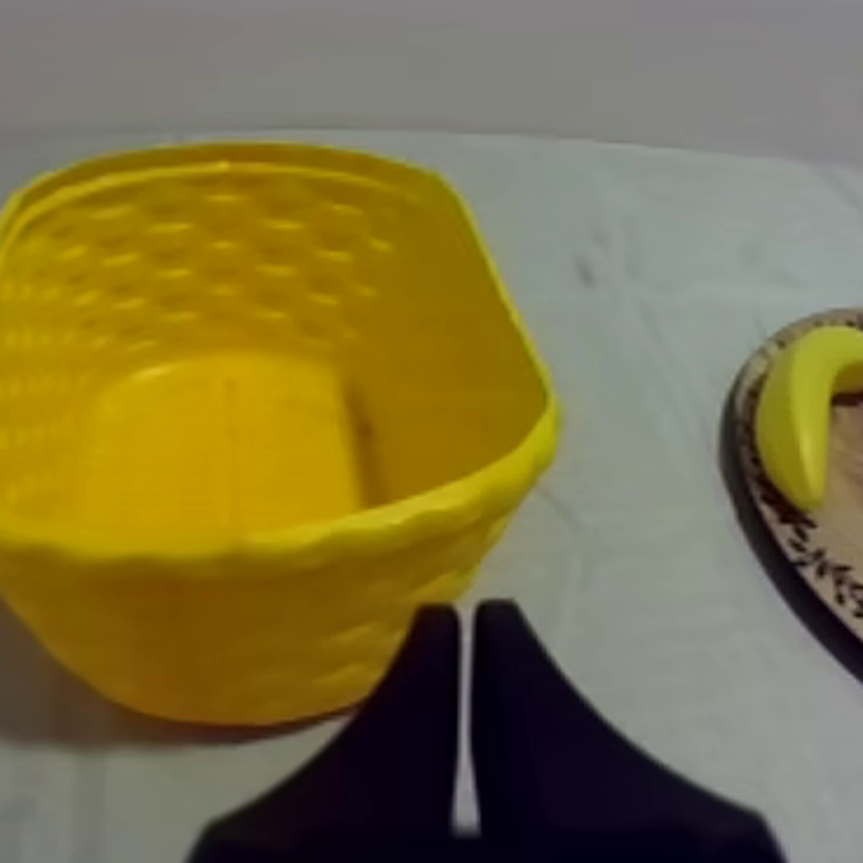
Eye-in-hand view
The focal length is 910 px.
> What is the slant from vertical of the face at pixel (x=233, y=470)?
approximately 89 deg
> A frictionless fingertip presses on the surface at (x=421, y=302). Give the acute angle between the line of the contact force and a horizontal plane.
approximately 17 deg
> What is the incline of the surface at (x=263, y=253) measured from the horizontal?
approximately 84 deg
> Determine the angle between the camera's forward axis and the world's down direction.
approximately 48 deg
